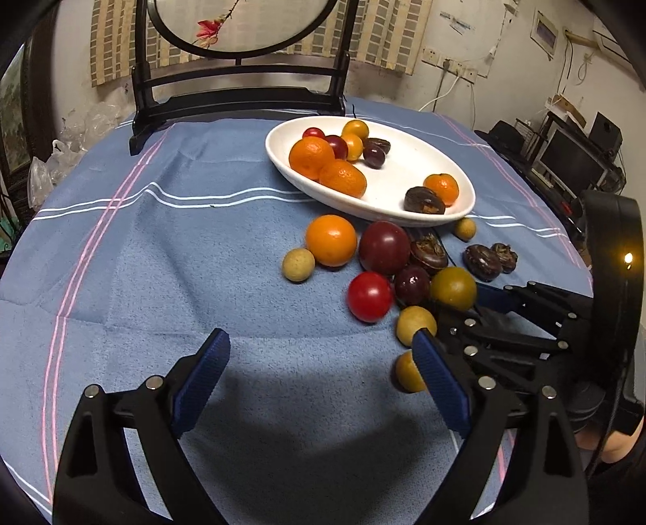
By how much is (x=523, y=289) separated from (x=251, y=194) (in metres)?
0.255

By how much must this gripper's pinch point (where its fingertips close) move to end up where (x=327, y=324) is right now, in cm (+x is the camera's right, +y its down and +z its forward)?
(0.5, 0.4, 2.9)

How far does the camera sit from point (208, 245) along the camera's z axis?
0.184 metres

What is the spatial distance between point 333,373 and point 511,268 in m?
0.219

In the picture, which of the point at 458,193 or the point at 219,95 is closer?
the point at 458,193

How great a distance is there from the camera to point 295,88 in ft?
1.118

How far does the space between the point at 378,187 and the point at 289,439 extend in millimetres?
250

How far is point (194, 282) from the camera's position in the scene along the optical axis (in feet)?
0.526

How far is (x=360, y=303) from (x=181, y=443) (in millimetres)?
138

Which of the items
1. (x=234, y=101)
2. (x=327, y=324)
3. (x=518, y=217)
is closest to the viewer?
(x=327, y=324)

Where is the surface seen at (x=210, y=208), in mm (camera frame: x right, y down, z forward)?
(-102, -53, 212)

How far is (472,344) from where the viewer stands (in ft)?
0.363

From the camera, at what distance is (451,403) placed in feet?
0.216

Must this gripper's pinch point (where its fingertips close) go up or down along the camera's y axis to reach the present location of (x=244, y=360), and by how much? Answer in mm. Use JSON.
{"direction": "down", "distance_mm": 21}

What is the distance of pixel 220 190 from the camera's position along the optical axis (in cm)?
23.1

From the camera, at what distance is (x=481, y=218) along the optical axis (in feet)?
0.910

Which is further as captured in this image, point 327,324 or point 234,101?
point 234,101

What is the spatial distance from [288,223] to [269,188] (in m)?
0.054

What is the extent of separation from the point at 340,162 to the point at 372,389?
0.181 m

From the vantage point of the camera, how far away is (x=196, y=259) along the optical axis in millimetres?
174

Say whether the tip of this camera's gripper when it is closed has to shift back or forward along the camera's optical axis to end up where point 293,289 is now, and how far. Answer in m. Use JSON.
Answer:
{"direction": "forward", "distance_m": 0.042}

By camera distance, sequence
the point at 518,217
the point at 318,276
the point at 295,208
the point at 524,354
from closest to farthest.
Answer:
the point at 524,354 → the point at 318,276 → the point at 295,208 → the point at 518,217

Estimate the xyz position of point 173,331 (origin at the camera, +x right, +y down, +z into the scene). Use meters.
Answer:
(-0.092, 0.042, 0.133)

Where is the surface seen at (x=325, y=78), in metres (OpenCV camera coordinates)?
(0.023, -0.806, 0.851)

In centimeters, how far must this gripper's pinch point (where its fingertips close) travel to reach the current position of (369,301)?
3.8

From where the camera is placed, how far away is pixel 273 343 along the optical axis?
0.470ft

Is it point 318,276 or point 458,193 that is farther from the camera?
point 458,193
